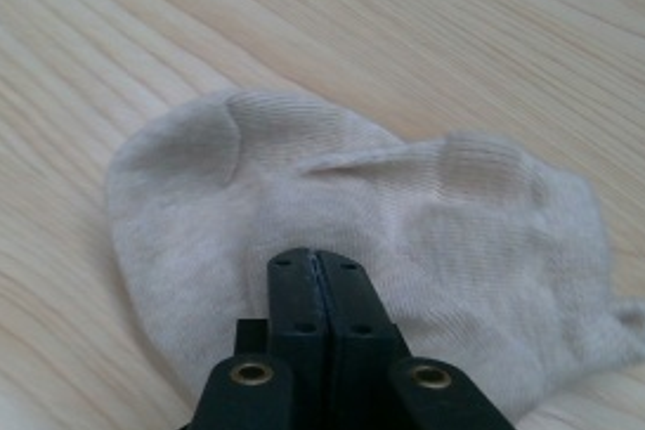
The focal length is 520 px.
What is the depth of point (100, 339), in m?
0.11
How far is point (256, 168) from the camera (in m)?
0.11
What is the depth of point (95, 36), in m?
0.14
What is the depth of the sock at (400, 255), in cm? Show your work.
True span ≈ 10.1 cm
Edge pixels: (113, 234), (607, 271)
Span in pixels = sqrt((607 - 113)^2 + (271 - 234)^2) = 495 px
Depth = focal length * true span / span in pixels = 520 * 10.1 / 495 = 10.6 cm
